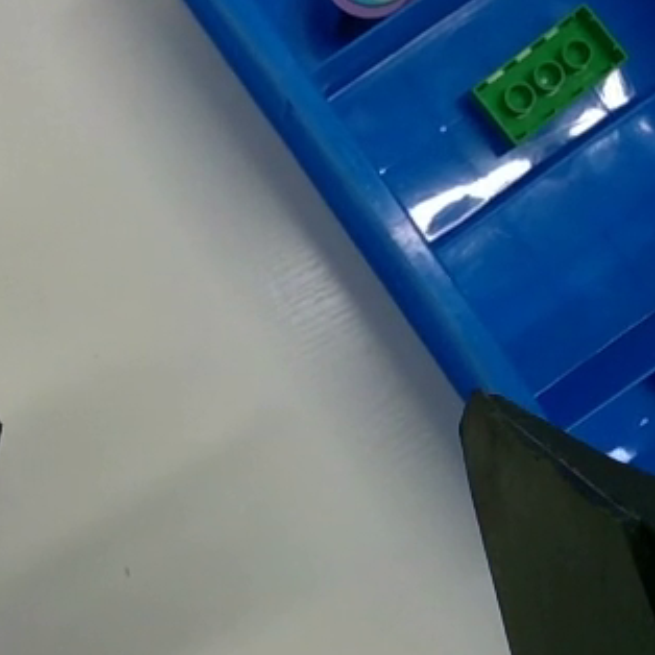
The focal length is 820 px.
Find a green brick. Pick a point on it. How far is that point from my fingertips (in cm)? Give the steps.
Where the fingertips would meet: at (225, 412), depth ~ 14.9 cm
Green brick: at (576, 53), depth ~ 35.8 cm
Forward = object depth - fingertip depth = 35.8 - 14.9 = 20.9 cm
Right of the fingertips ~ 14.5 cm
Down from the fingertips ~ -13.2 cm
Straight-line distance = sqrt(forward**2 + right**2 + down**2) = sqrt(20.9**2 + 14.5**2 + (-13.2)**2) = 28.7 cm
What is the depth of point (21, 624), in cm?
35.3
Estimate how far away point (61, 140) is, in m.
0.361
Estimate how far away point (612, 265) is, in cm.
36.2
